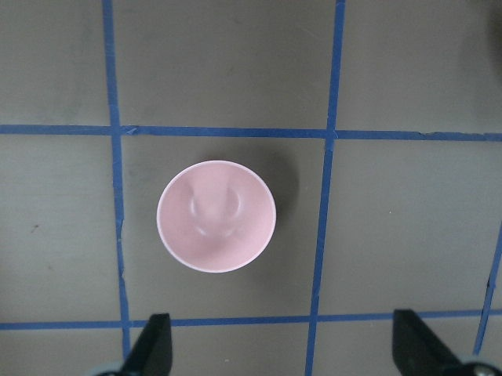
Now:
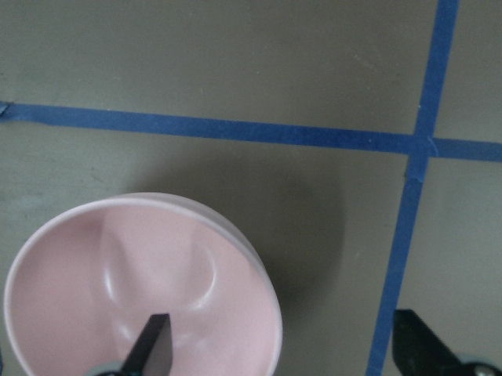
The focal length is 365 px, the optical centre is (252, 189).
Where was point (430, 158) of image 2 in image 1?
[334, 139]
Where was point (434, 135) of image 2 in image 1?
[335, 128]
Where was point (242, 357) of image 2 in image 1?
[258, 234]
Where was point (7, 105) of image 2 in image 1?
[136, 127]
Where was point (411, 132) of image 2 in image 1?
[325, 128]
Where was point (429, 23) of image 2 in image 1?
[327, 81]
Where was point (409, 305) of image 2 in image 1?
[333, 211]
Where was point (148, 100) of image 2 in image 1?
[205, 121]
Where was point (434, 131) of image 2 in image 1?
[335, 127]
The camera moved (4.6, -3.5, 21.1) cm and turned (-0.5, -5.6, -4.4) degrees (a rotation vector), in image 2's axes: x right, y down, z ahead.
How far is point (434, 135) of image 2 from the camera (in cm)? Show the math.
Same point in image 1: (335, 128)
Lens distortion: small
Corrected for the turn = (335, 128) rotated by (0.5, 5.6, 4.4) degrees = (378, 131)
Parallax in x = 378 - 434 = -56 px
Pixels from centre = 378 - 252 = 126 px
Depth = (focal length * move right - pixels from centre * move ahead) / parallax = (365 * 4.6 - 126 * 21.1) / (-56) = (1679 - 2658.6) / (-56) = -979.6 / (-56) = 17.5 cm
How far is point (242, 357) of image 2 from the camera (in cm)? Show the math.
Same point in image 1: (258, 234)
Lens distortion: small
Corrected for the turn = (258, 234) rotated by (0.5, 5.6, 4.4) degrees = (290, 233)
Parallax in y = 233 - 357 = -124 px
Pixels from centre = 233 - 189 = 44 px
Depth = (focal length * move down - pixels from centre * move ahead) / parallax = (365 * (-3.5) - 44 * 21.1) / (-124) = (-1277.5 - 928.4) / (-124) = -2205.9 / (-124) = 17.8 cm
